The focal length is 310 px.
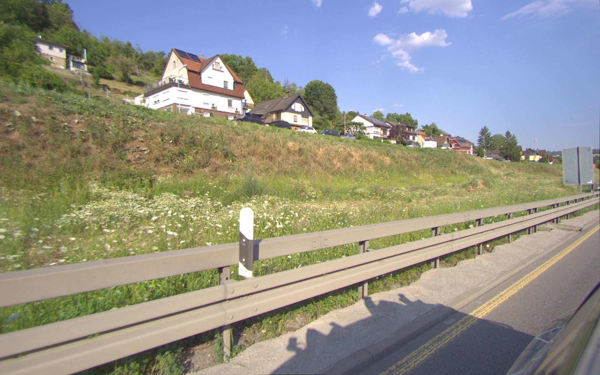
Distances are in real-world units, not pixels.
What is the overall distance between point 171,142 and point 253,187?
5.36 meters

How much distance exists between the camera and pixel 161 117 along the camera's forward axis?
20.5 metres

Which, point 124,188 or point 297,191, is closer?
point 124,188

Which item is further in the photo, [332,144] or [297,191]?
[332,144]

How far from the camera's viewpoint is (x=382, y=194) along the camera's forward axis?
20.5 metres

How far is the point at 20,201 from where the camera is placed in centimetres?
768

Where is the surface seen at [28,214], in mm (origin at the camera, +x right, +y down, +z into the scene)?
(-6498, 727, 7545)

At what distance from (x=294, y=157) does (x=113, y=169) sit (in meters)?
14.3

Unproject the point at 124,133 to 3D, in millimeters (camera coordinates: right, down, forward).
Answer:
(-8423, -2362, 15239)

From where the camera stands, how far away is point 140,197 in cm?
990

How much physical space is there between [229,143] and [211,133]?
1.34 m

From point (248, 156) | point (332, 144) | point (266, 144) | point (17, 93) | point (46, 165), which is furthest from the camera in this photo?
point (332, 144)

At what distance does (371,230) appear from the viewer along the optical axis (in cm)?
834

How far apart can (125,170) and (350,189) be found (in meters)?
13.4

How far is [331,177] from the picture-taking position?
24.9 m

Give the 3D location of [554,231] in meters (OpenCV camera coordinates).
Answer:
(7.81, 1.37, 9.37)

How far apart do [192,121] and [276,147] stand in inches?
271

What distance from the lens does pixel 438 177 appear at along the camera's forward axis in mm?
39796

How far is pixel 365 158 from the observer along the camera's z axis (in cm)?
3416

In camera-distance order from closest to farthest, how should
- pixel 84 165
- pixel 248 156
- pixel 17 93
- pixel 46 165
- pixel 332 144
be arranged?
pixel 46 165 < pixel 84 165 < pixel 17 93 < pixel 248 156 < pixel 332 144

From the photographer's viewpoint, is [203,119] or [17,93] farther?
[203,119]

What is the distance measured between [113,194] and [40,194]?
68.4 inches

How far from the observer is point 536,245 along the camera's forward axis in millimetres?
7075
